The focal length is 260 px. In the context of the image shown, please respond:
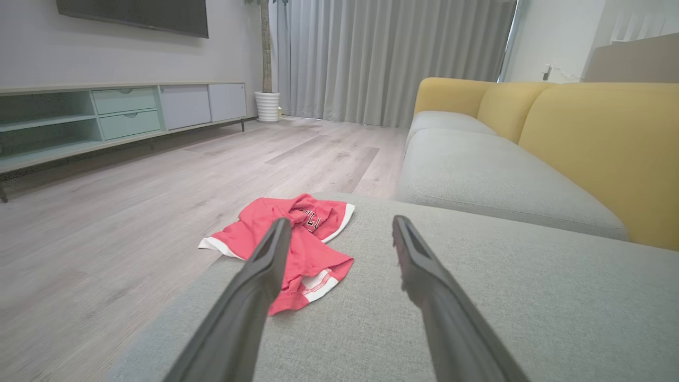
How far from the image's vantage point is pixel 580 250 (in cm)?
39.4

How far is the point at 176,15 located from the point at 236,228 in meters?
2.614

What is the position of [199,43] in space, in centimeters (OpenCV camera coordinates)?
(-134.9, -154.0, 243.7)

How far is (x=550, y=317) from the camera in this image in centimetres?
27.3

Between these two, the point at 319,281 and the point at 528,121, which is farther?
the point at 528,121

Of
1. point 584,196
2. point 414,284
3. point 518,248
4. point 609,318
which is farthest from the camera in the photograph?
point 584,196

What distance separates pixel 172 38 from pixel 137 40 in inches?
13.38

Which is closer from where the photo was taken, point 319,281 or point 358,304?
point 358,304

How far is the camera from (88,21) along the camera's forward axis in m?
1.579

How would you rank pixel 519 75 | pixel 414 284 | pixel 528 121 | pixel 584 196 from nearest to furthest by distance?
1. pixel 414 284
2. pixel 584 196
3. pixel 528 121
4. pixel 519 75

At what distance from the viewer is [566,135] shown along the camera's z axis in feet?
3.359

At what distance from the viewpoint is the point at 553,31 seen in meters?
1.921

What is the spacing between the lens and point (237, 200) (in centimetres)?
133.6

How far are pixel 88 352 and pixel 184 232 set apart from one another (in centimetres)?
53.0

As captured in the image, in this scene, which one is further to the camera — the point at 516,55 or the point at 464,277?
the point at 516,55

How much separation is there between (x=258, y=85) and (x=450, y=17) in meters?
2.569

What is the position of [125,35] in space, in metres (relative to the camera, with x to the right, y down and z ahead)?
(-1.569, -1.235, 1.815)

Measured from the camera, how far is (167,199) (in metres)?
1.289

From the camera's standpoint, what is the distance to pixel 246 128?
3044 mm

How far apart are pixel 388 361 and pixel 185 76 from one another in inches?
114.79

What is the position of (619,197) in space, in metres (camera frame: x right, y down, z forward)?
(0.792, -0.015, 0.692)

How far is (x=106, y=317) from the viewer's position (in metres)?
0.668

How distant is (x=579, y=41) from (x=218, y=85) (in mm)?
2746
